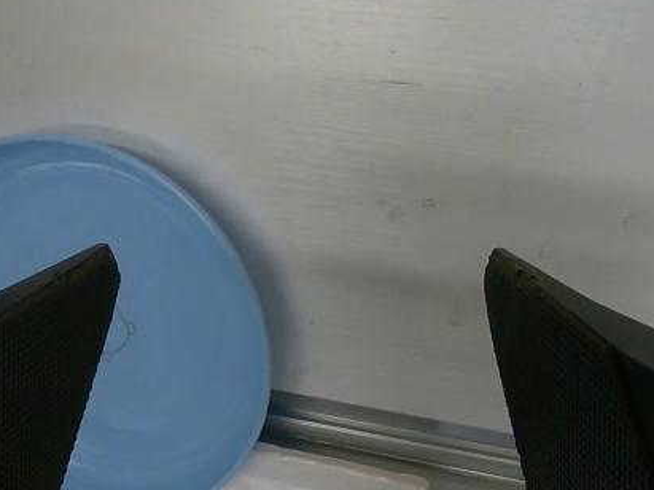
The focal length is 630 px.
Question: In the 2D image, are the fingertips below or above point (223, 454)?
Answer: above

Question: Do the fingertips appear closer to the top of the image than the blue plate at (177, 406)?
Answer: yes

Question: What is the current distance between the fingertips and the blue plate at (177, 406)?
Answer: about 196 millimeters

